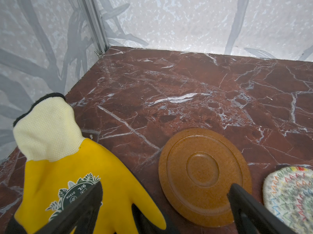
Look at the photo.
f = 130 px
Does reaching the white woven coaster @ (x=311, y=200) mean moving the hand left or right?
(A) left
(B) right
B
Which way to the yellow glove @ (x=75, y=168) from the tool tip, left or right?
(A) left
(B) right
A
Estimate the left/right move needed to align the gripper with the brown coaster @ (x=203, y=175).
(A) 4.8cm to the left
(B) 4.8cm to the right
B
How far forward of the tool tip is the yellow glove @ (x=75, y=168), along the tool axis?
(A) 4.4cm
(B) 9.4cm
A
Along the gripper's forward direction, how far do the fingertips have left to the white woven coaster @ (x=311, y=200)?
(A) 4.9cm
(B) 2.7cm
B
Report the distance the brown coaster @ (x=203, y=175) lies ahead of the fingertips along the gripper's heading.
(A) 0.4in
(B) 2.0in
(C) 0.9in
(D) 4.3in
B
